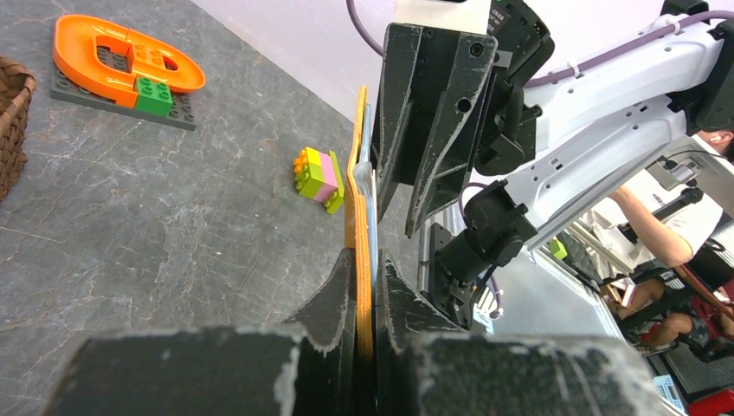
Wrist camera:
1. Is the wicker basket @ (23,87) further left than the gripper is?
Yes
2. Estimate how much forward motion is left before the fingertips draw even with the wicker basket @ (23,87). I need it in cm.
13.8 centimetres in the pointing direction.
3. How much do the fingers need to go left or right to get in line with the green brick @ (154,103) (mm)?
For the green brick @ (154,103): 221 millimetres to the left.
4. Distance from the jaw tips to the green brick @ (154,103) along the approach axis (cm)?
24.6 centimetres along the approach axis.
